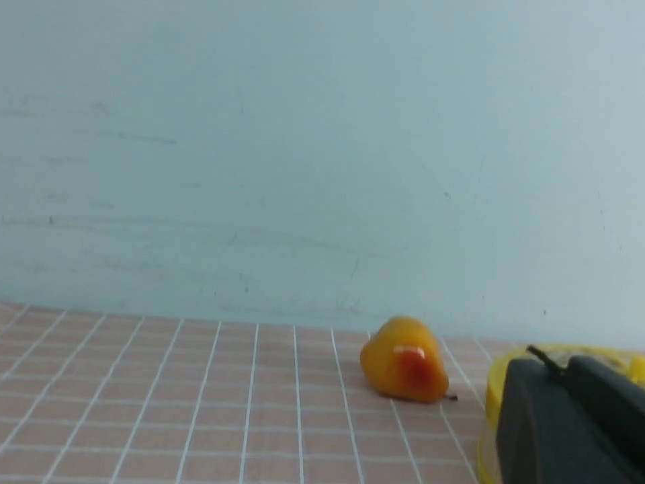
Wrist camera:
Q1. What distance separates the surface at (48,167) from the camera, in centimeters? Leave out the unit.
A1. 63.0

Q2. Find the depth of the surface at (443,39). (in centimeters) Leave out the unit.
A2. 61.9

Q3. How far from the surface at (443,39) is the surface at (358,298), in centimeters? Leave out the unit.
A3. 29.2

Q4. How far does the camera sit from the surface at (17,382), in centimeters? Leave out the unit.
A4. 50.9

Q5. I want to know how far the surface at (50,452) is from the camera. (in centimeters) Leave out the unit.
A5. 41.9

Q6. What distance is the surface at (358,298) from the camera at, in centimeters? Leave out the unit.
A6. 69.7

